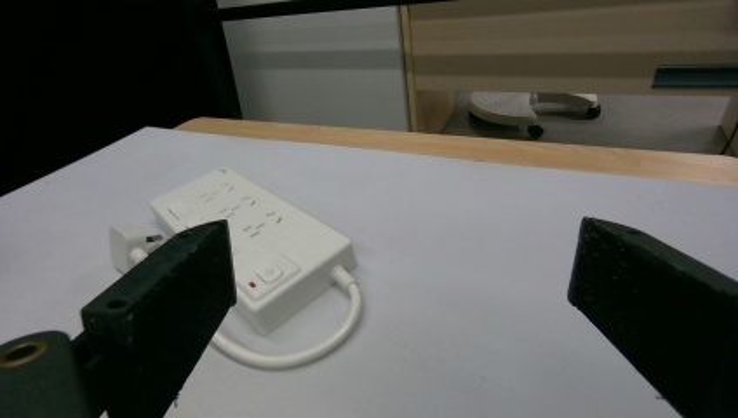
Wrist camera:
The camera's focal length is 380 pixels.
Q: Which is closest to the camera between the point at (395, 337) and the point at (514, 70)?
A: the point at (395, 337)
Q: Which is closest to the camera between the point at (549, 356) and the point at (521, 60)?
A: the point at (549, 356)
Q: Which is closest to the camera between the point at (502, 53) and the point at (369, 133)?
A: the point at (369, 133)
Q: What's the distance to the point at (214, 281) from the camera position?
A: about 8.5 centimetres
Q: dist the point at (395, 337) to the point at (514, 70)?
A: about 134.9 centimetres
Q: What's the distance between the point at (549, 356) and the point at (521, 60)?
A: about 133.4 centimetres
